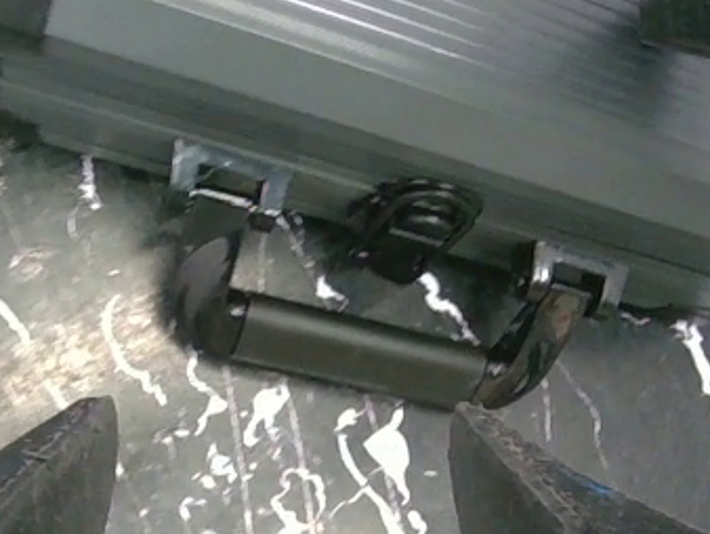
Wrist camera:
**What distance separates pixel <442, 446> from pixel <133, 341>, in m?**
0.120 m

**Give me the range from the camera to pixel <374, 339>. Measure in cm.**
28.0 cm

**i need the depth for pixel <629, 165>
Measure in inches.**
9.3 in

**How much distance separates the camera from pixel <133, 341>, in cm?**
27.3 cm

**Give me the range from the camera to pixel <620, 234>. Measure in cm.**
25.9 cm

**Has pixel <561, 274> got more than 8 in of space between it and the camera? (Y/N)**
Y

